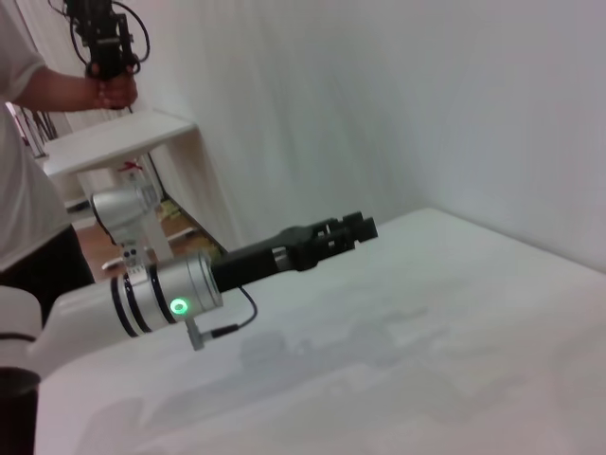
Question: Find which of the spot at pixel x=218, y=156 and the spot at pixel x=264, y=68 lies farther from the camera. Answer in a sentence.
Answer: Of the spot at pixel x=218, y=156 and the spot at pixel x=264, y=68, the one with the larger depth is the spot at pixel x=218, y=156.

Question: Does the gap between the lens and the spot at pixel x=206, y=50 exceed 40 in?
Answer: Yes

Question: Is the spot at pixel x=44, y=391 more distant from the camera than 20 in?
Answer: Yes

